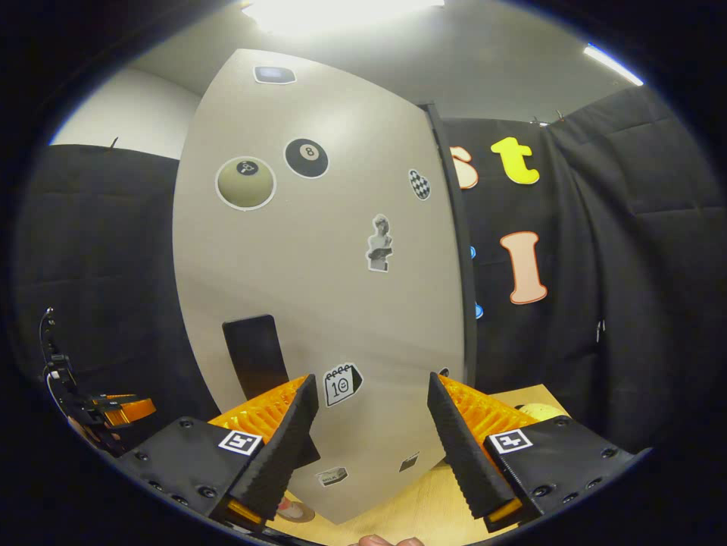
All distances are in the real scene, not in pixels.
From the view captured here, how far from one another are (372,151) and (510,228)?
0.803m

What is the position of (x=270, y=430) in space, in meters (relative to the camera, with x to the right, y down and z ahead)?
(-0.041, 0.076, 0.079)

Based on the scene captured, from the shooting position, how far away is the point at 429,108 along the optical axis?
0.349m

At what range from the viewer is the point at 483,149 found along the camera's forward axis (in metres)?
0.853

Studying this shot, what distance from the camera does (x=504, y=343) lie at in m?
0.792

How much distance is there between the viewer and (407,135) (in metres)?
0.297

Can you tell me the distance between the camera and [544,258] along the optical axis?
30.36 inches

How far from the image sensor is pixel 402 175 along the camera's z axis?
277 millimetres

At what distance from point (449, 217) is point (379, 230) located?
166mm

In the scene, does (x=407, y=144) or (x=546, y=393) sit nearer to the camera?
(x=407, y=144)

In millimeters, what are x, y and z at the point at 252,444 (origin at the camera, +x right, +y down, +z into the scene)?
(-42, 70, 61)

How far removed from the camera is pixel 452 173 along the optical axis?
34.5 centimetres

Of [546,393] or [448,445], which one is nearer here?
[448,445]

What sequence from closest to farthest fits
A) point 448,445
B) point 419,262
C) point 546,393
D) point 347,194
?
1. point 448,445
2. point 347,194
3. point 419,262
4. point 546,393

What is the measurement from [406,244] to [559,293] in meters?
0.870

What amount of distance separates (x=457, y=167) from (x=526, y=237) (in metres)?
0.423

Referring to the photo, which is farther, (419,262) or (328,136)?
(419,262)

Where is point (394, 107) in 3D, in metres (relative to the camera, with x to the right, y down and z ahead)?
(0.044, -0.286, 0.289)

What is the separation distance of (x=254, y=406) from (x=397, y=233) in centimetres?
22.7

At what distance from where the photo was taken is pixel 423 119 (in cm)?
34.1

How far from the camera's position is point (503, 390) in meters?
0.780

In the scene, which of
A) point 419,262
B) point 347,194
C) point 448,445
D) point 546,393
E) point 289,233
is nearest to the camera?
point 448,445

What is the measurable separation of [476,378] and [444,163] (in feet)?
2.851
